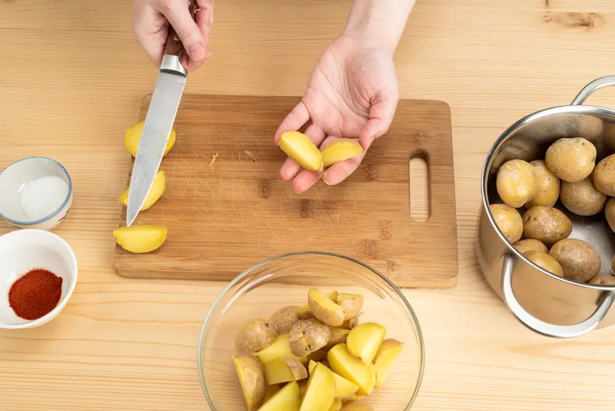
- For a two-finger grasp, how wide is the red paprika powder? A rough figure will do.
- About 2 in
- Check whether the cutting board handle hole measures more than 0.4 in from side to side. Return a boolean.
- True
- How wide should I open the fingers to get around the whole potato in pot at column 516, row 183? A rough figure will do.
- About 2 in
